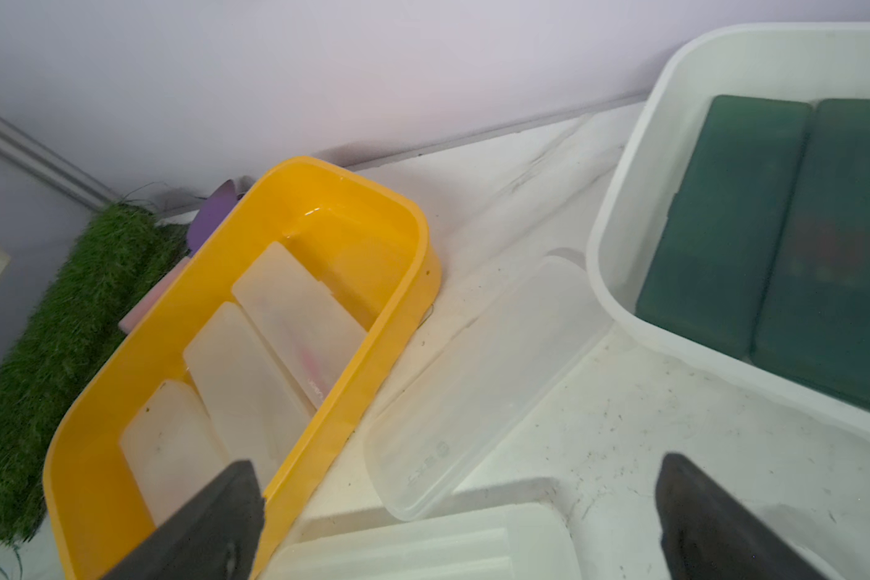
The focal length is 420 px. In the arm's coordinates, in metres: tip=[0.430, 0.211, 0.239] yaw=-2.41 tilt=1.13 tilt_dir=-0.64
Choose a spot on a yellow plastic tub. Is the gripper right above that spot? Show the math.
Yellow plastic tub: pixel (351, 229)
Where the gripper would land: (585, 535)
Gap right in the image ~ -0.206 m
Gap up in the image ~ 0.267 m
Image right, in the arm's axes = (cos(yaw), sin(yaw)) = (cos(-2.41), sin(-2.41)) = (-0.744, -0.668)
Image up, in the arm's axes = (-sin(yaw), cos(yaw)) = (0.668, -0.744)
Move = gap right * image right + gap up * image up = -0.206 * (-0.744, -0.668) + 0.267 * (0.668, -0.744) = (0.332, -0.061) m
Goal = tip + move = (0.430, 0.211) + (0.332, -0.061) = (0.762, 0.150) m
Length of the move = sqrt(0.332**2 + (-0.061)**2) = 0.338 m
Lined up (within 0.02 m)? 0.338 >= 0.02, so no
